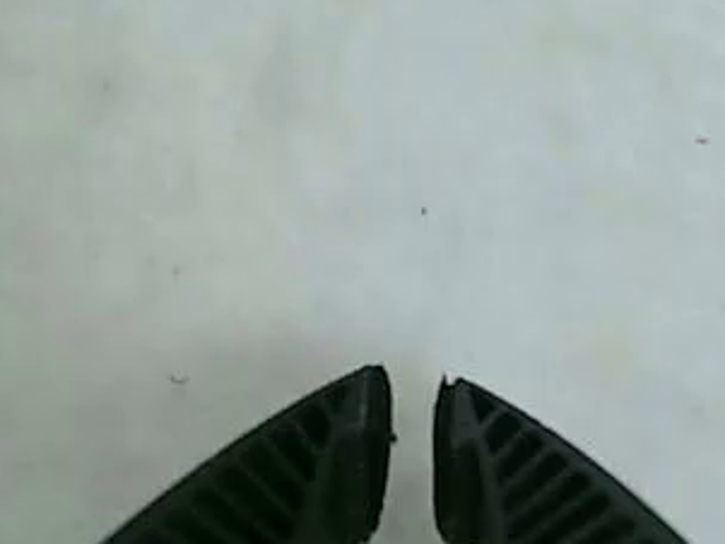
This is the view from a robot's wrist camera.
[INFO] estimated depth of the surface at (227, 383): 164 millimeters
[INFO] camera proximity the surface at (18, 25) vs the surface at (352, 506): the surface at (352, 506)
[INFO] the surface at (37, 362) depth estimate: 167 millimeters
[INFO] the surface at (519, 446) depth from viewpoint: 122 millimeters
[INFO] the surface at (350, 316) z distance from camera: 164 millimeters
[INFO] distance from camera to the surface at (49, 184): 170 millimeters
